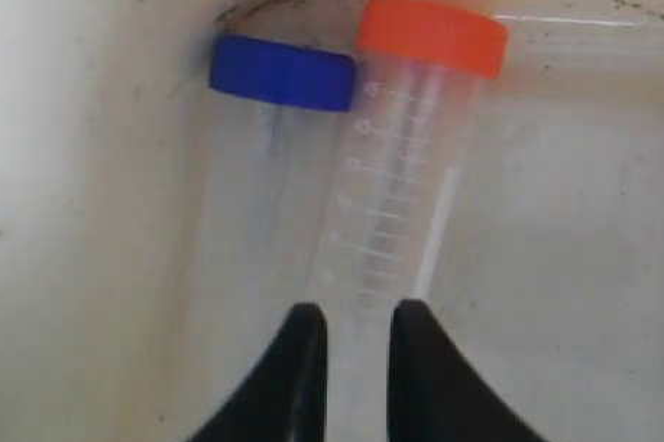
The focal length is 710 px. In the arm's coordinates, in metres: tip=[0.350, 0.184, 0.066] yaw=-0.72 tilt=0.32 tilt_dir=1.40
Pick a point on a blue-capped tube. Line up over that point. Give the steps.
Blue-capped tube: pixel (278, 71)
Going straight down, the gripper lands at: (396, 267)
Gap right in the image ≈ -0.027 m
Gap up in the image ≈ 0.048 m
Image right, in the arm's axes = (cos(yaw), sin(yaw)) = (cos(-0.72), sin(-0.72)) = (0.752, -0.659)
Image up, in the arm's axes = (-sin(yaw), cos(yaw)) = (0.659, 0.752)
Move = gap right · image right + gap up · image up = -0.027 · (0.752, -0.659) + 0.048 · (0.659, 0.752) = (0.011, 0.054) m
Target = tip + move = (0.350, 0.184) + (0.011, 0.054) = (0.361, 0.238) m
Distance to move = √(0.011² + 0.054²) = 0.055 m
Lined up already (within 0.02 m)? 0.055 ≥ 0.02, so no
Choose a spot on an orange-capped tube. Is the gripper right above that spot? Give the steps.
Orange-capped tube: pixel (399, 165)
Going straight down, the gripper lands at: (396, 267)
Gap right in the image ≈ 0.000 m
Gap up in the image ≈ 0.025 m
Image right, in the arm's axes = (cos(yaw), sin(yaw)) = (cos(-0.72), sin(-0.72)) = (0.752, -0.659)
Image up, in the arm's axes = (-sin(yaw), cos(yaw)) = (0.659, 0.752)
Move = gap right · image right + gap up · image up = 0.000 · (0.752, -0.659) + 0.025 · (0.659, 0.752) = (0.016, 0.019) m
Target = tip + move = (0.350, 0.184) + (0.016, 0.019) = (0.366, 0.203) m
Distance to move = √(0.016² + 0.019²) = 0.025 m
Lined up (within 0.02 m)? 0.025 ≥ 0.02, so no
